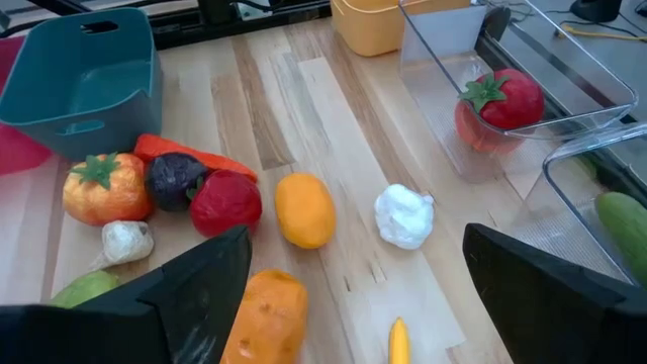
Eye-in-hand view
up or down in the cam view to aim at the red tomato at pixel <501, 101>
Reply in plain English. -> Go up.
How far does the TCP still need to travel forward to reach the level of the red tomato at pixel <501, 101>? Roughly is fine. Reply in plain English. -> Roughly 20 centimeters ahead of the tips.
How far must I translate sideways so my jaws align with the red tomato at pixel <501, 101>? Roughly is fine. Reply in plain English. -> That's 14 centimeters to the right.
